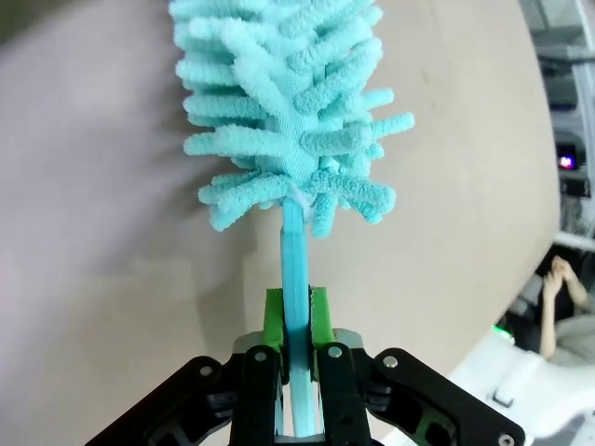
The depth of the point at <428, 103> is 8.5 in.
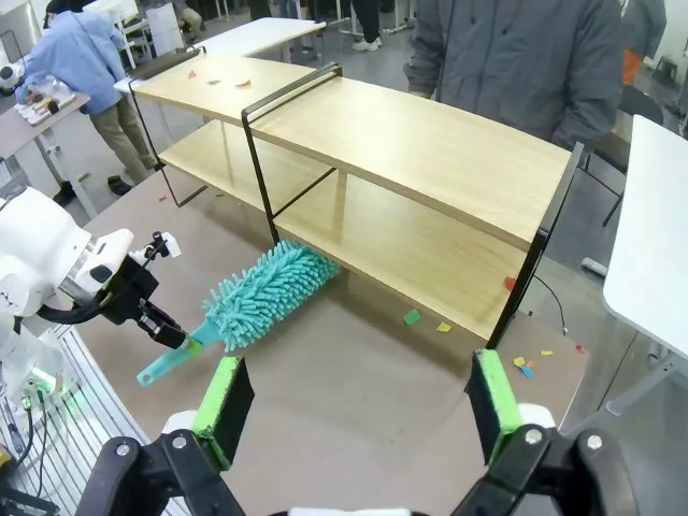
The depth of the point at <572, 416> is 46.1 in.
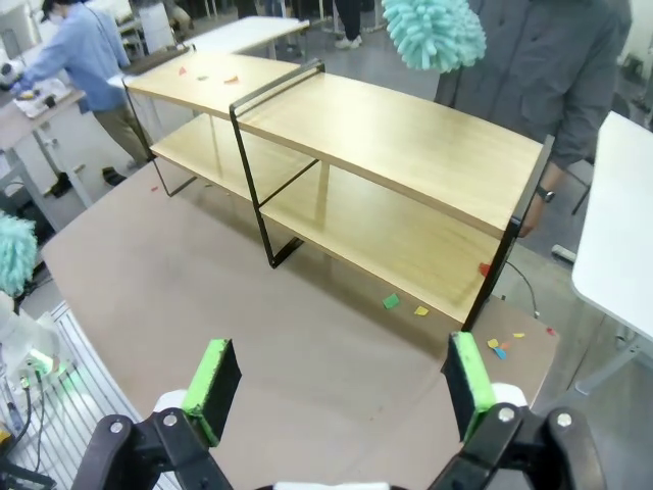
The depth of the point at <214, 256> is 30.8 in.
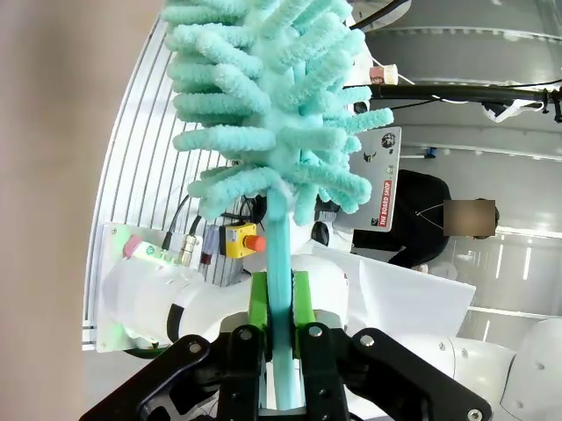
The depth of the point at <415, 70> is 98.0 in.
